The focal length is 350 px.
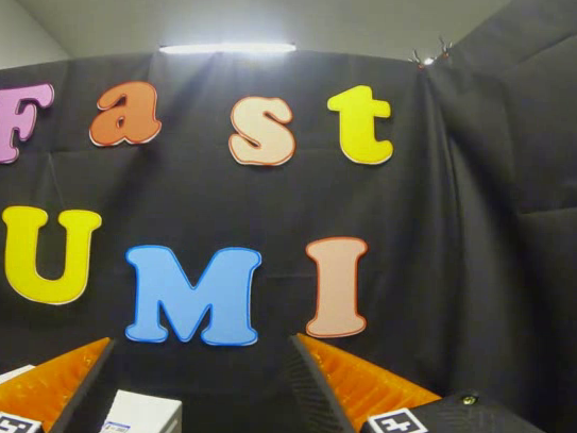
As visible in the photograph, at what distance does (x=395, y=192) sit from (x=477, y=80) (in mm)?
478

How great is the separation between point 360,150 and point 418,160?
0.179m

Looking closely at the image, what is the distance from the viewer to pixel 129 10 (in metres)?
1.829

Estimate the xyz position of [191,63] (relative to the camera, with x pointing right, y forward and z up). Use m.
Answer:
(-0.271, 0.906, 0.531)

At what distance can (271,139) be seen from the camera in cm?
87.5

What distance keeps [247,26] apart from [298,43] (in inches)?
17.32

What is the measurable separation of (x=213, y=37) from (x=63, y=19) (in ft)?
4.023

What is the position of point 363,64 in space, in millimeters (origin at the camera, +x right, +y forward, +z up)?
(282, 1015, 558)

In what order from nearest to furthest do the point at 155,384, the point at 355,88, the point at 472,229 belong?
the point at 155,384, the point at 472,229, the point at 355,88

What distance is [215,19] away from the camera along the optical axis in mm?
2072

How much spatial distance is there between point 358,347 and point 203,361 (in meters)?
0.367

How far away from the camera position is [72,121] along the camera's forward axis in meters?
0.798

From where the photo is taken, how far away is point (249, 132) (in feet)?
2.860

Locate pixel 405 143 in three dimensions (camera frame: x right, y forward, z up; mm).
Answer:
(352, 936, 232)

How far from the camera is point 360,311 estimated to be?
0.784 metres

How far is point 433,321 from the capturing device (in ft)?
2.561

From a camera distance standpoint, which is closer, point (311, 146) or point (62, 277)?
point (62, 277)

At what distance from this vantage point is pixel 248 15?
2046 millimetres

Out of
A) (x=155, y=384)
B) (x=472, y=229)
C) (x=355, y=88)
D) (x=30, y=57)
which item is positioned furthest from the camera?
(x=30, y=57)

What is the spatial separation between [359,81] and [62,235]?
3.313ft

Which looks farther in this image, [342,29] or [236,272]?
[342,29]

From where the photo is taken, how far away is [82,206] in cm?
74.4
